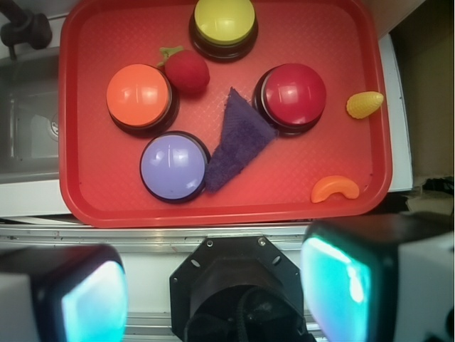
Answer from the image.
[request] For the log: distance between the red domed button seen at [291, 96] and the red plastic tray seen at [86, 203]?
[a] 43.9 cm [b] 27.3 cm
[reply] b
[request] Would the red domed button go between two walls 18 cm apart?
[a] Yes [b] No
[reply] a
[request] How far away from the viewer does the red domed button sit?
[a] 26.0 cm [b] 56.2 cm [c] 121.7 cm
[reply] a
